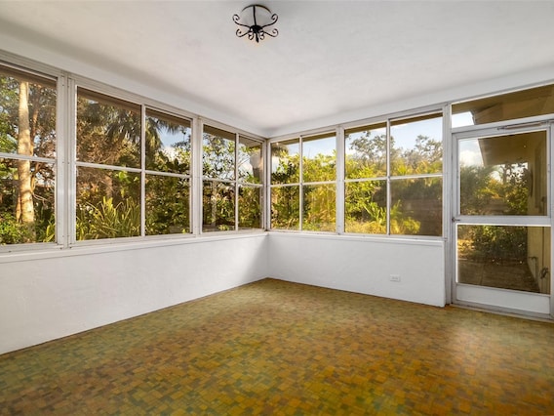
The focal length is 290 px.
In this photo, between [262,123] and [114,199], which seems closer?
[114,199]

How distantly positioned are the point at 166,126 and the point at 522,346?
16.7 ft

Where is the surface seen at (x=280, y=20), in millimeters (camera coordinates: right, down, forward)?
(29, -1688, 2637)

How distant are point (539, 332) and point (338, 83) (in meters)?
3.78

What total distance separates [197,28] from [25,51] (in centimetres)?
182

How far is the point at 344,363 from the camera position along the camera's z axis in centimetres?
261

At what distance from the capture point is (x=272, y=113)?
17.1 feet

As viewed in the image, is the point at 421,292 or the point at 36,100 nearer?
the point at 36,100

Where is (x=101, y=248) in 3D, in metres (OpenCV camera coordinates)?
(-2.08, 0.48, 3.45)

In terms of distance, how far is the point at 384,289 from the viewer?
15.4 feet

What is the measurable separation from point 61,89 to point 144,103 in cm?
100

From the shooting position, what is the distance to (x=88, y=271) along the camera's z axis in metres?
3.31

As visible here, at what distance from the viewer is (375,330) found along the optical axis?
3373mm

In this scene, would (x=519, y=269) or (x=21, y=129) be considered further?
(x=519, y=269)

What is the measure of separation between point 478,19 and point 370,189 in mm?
2797

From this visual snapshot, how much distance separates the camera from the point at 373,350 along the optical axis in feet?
9.47

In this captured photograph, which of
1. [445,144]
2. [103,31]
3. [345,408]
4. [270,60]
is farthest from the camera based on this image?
[445,144]

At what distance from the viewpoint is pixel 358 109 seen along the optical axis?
16.5 ft

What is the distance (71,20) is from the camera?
262cm

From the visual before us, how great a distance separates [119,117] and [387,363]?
13.7 feet

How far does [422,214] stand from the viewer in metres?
4.57

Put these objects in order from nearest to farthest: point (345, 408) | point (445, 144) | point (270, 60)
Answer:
1. point (345, 408)
2. point (270, 60)
3. point (445, 144)

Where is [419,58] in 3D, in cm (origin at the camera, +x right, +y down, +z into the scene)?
(160, -168, 331)
